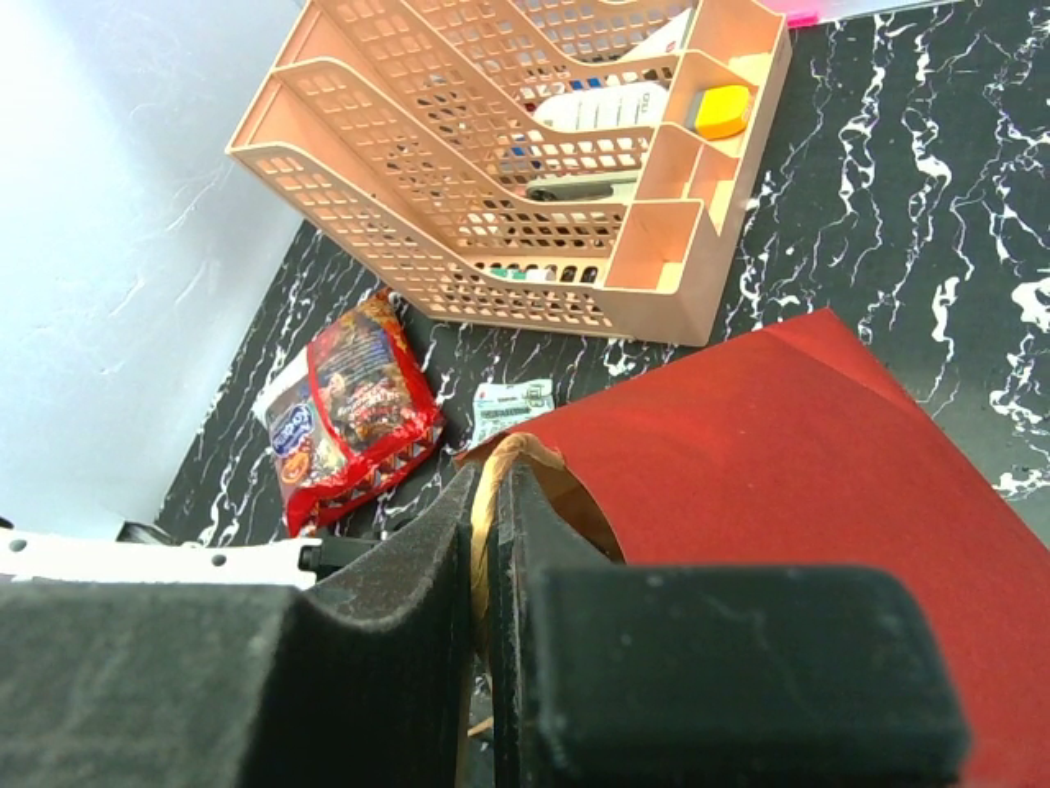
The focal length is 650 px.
Ignore everything else; how wide is the red snack bag? Tell me briefly. Probably around 176 mm.
The red snack bag — depth? Tell me briefly. The red snack bag sits about 634 mm away.
